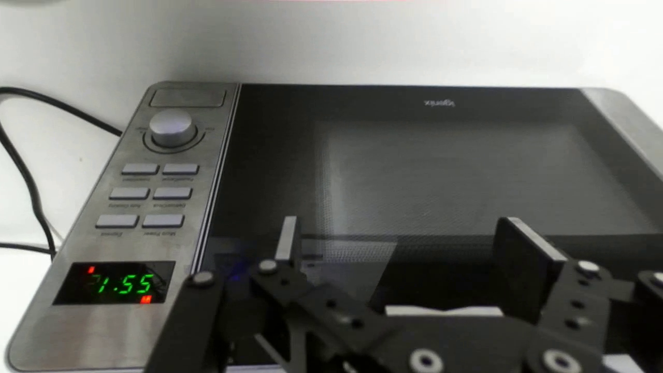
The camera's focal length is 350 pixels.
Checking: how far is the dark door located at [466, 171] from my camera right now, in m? 0.262 m
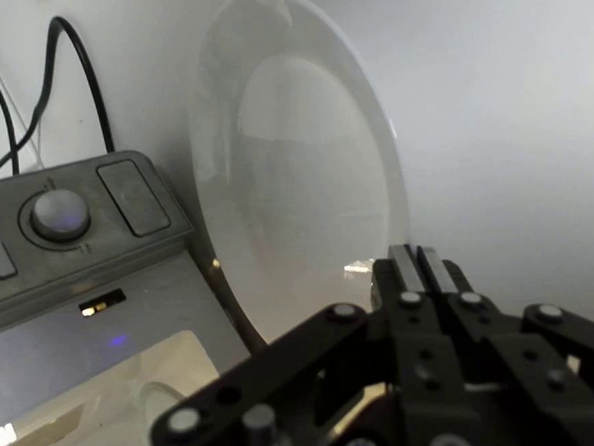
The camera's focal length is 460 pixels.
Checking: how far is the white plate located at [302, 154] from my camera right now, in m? 0.256 m
